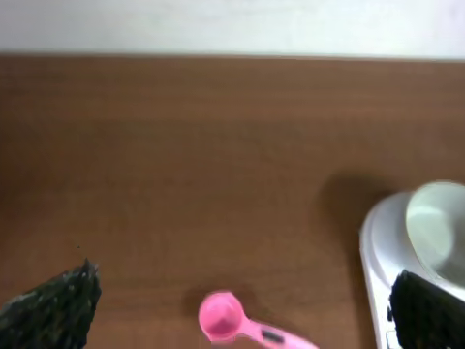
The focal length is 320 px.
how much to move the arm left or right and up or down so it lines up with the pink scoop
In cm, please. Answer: left 2.7 centimetres, down 22.4 centimetres
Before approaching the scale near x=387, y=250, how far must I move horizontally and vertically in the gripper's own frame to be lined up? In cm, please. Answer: right 15.7 centimetres, down 16.4 centimetres
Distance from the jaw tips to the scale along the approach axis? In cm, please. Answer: about 21.4 centimetres
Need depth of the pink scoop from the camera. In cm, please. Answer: about 34.4 centimetres
